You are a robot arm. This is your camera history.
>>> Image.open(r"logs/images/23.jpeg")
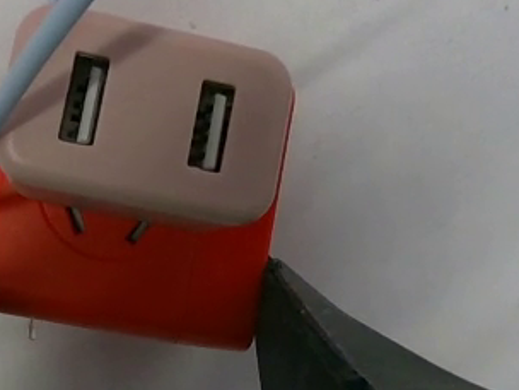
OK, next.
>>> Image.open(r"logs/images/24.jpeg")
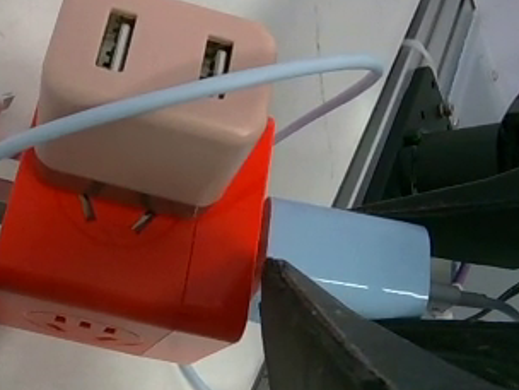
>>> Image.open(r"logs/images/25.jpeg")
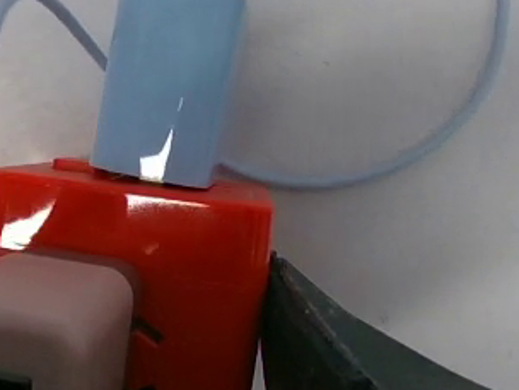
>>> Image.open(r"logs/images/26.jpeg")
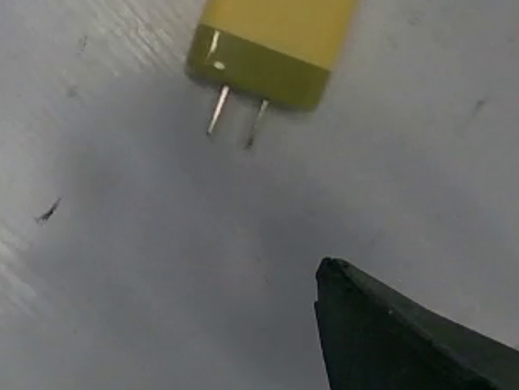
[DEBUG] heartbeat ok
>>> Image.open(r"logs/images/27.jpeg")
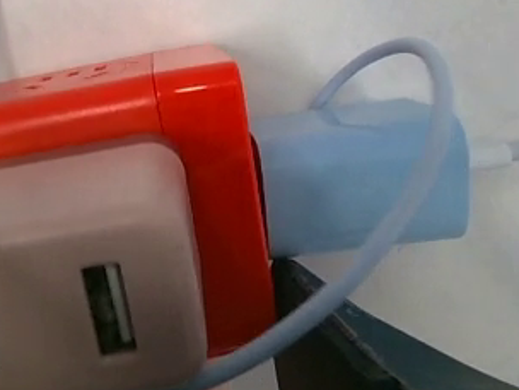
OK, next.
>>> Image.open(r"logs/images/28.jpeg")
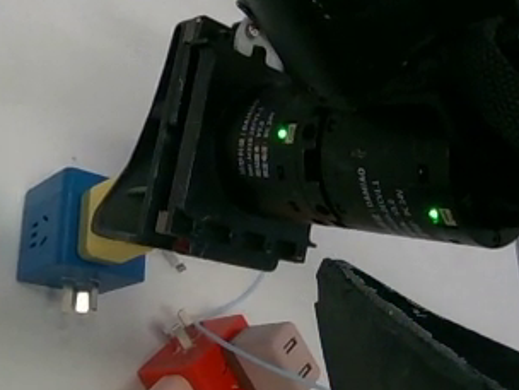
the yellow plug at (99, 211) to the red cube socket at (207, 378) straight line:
5.2 in
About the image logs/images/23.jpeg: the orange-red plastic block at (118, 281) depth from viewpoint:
5.1 in
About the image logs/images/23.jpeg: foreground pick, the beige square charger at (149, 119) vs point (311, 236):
the beige square charger at (149, 119)
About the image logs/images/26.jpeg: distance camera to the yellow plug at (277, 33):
7.7 in
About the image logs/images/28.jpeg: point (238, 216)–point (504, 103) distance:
5.1 in
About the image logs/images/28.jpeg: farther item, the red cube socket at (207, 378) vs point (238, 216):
the red cube socket at (207, 378)
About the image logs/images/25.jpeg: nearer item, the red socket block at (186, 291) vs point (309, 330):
point (309, 330)
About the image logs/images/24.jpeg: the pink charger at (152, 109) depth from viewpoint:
4.4 in
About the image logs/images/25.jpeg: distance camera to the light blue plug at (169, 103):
5.4 in
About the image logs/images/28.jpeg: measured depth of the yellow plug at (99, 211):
13.3 in
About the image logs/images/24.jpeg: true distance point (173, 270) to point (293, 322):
1.5 in
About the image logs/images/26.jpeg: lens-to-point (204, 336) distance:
9.2 in
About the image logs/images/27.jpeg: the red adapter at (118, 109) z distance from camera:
4.5 in
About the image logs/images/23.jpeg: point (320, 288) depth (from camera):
8.2 in
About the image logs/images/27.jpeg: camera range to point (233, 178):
4.8 in
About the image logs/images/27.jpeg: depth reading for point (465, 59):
7.4 in
